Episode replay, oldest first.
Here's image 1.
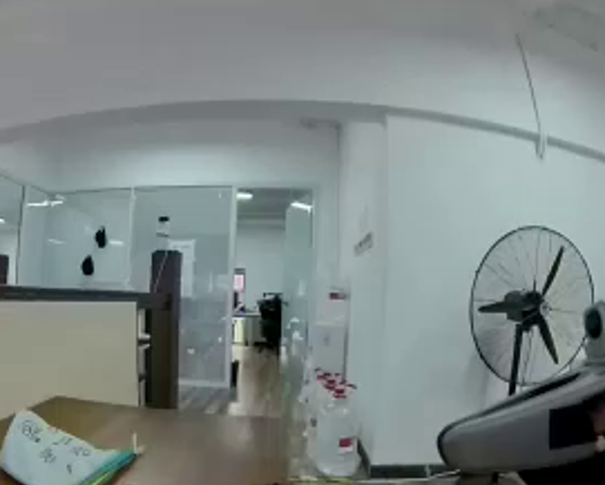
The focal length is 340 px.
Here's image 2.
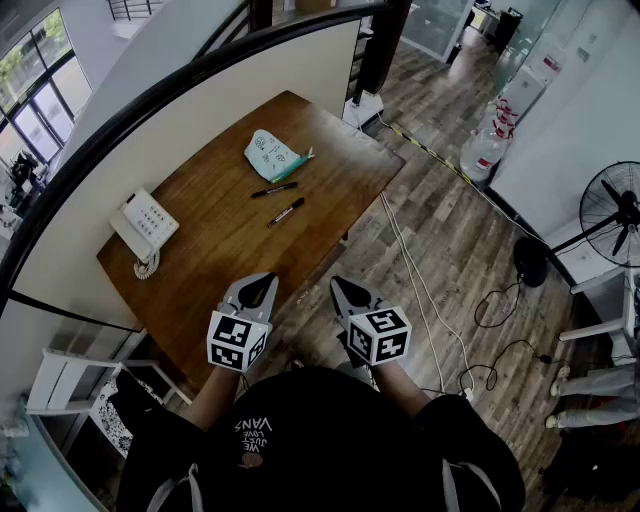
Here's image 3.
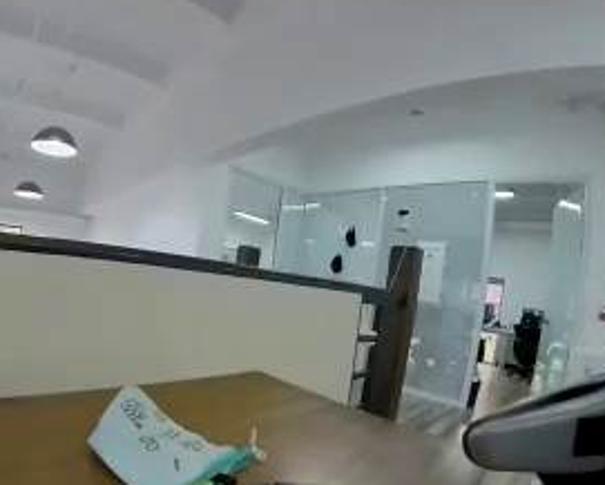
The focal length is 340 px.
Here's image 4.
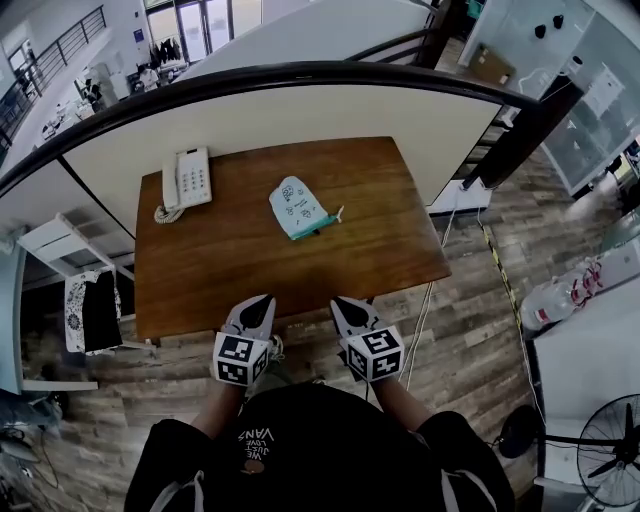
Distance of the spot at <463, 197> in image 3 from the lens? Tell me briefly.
11.9 feet, roughly.
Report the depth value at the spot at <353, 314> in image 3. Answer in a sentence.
The depth is 4.1 feet.
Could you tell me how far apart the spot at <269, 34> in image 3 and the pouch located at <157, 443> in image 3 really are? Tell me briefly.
11.0 feet or so.
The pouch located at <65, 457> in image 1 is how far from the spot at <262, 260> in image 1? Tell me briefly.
roughly 13.8 feet
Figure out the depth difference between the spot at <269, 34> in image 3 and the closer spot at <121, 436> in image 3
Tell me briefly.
Something like 8.6 feet.
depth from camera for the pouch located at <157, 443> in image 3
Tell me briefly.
1.0 feet from the camera.
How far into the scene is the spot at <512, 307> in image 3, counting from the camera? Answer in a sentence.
It's roughly 12.2 feet from the lens.
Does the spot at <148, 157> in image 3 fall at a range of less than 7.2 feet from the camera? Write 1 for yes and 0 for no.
0
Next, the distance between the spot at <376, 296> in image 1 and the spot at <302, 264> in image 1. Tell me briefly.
Straight line: 7.1 feet.
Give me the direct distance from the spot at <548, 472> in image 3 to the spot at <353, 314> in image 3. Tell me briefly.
Looks like 3.8 feet.
